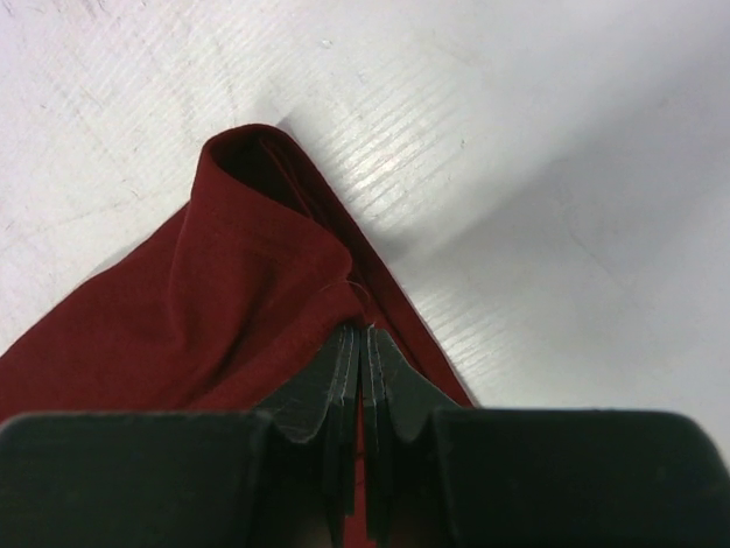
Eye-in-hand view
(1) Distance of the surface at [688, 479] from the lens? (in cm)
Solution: It's about 3.1cm away.
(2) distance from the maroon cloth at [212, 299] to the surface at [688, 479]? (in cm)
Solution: About 18.5cm, straight-line.
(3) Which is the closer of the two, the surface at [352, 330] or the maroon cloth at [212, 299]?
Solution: Going with the surface at [352, 330].
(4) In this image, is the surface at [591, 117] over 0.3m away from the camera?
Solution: no
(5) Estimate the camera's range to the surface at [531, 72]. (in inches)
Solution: Depth: 6.3in.
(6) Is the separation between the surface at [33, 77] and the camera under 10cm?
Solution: no
